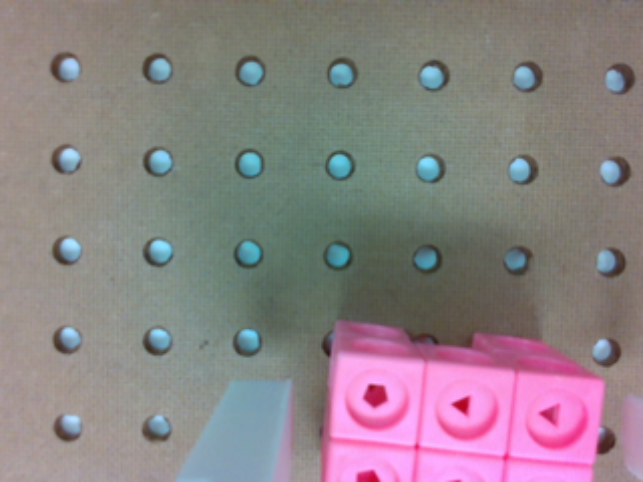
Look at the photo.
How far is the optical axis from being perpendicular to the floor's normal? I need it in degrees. About 86°
